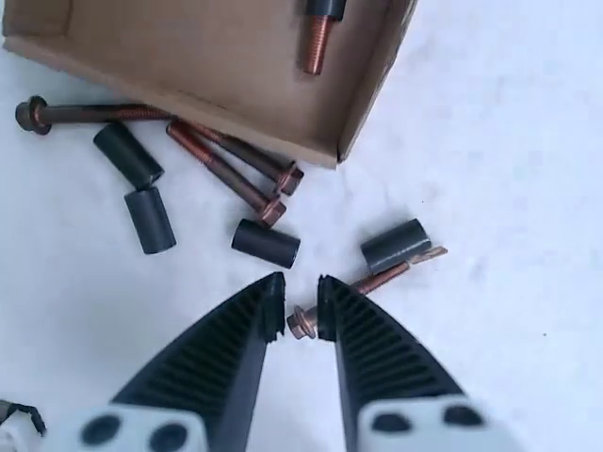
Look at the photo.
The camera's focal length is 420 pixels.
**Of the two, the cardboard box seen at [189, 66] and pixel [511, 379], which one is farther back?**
Pixel [511, 379].

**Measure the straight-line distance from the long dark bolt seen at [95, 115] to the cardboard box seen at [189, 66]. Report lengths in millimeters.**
53 millimeters.

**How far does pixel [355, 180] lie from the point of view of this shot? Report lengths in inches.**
8.8 inches.

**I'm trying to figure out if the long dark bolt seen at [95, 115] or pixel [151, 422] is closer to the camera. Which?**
Pixel [151, 422].

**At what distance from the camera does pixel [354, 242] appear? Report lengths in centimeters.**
23.2 centimeters.

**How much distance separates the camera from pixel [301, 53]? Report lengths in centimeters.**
20.5 centimeters.

